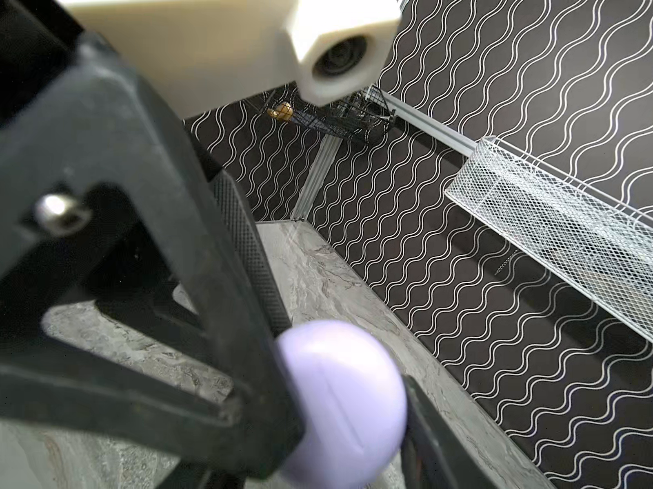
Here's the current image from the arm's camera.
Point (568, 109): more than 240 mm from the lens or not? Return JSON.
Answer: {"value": true}
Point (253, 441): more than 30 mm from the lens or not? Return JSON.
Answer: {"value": true}
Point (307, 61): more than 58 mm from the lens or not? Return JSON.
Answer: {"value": true}
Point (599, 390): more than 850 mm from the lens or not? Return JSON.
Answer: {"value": false}
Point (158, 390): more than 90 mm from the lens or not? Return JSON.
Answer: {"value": false}
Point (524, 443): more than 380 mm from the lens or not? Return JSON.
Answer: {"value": true}
